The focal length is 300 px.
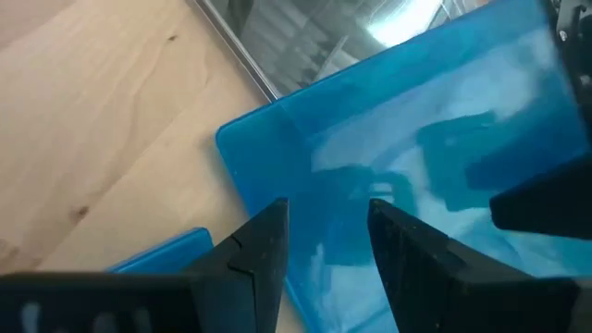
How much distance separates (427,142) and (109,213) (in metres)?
0.123

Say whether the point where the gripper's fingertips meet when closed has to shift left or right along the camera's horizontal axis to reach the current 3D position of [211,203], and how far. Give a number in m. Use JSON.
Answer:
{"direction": "left", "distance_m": 0.040}

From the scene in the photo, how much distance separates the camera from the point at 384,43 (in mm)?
162

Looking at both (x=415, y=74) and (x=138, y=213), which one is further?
(x=415, y=74)

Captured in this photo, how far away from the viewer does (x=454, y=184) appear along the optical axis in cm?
13.3

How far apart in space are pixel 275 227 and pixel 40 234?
63 mm

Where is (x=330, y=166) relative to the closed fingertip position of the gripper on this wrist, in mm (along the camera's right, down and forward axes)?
(4, -19, 12)

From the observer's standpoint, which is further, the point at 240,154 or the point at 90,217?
the point at 240,154

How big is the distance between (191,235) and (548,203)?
118 millimetres

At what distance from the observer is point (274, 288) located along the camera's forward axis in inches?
3.26

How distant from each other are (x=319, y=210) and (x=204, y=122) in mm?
56

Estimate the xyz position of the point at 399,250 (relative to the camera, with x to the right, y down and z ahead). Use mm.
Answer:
(28, 23, 81)

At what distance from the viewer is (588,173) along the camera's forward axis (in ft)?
0.290

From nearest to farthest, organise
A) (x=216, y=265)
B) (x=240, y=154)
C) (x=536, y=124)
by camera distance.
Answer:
1. (x=216, y=265)
2. (x=240, y=154)
3. (x=536, y=124)

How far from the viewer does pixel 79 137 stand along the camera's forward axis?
87 millimetres

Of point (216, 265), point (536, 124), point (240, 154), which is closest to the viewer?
point (216, 265)

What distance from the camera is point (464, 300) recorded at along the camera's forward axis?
56mm

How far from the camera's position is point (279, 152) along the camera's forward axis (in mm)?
116

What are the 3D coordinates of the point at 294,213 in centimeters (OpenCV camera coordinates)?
(0.0, 1.8, 11.8)

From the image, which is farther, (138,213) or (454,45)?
(454,45)

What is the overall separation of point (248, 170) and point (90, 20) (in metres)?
0.070

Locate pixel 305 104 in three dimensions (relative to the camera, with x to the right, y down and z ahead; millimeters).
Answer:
(4, -25, 119)

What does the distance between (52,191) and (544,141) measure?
18.9 cm

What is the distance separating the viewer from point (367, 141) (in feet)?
0.409

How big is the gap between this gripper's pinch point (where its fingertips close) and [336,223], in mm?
16

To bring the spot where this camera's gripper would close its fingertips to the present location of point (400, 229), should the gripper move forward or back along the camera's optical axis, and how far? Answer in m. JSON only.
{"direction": "back", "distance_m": 0.028}

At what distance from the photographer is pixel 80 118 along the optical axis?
88 mm
